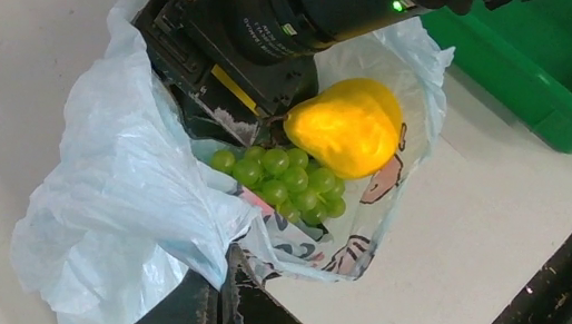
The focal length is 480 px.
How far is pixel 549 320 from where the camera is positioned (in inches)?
15.19

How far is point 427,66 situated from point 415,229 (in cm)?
13.0

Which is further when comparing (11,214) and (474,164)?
(474,164)

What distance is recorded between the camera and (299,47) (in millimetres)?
250

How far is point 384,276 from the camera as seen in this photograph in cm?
38.0

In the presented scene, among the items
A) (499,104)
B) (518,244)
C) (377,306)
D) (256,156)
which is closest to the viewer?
(256,156)

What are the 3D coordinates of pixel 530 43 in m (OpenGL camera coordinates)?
(0.218, 0.105, -0.469)

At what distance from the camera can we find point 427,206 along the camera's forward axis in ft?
1.326

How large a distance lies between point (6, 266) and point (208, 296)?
337mm

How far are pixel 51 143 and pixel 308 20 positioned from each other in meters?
0.279

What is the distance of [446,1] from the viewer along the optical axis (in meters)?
0.212

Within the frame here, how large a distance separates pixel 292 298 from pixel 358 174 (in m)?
0.110

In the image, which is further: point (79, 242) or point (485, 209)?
point (485, 209)

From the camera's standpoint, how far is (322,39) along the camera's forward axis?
0.241 m

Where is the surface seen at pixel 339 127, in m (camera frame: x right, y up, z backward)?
(0.035, 0.022, -0.330)

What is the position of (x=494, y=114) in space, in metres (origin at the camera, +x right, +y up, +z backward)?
(0.178, 0.040, -0.440)

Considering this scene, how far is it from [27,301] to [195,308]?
1.075 feet

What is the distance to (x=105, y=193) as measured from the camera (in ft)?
0.529

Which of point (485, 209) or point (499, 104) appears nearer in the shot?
point (485, 209)

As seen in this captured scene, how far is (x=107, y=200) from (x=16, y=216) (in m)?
0.271

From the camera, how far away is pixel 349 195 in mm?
359

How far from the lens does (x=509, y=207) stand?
1.344ft

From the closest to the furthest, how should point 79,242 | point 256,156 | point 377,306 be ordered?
point 79,242
point 256,156
point 377,306
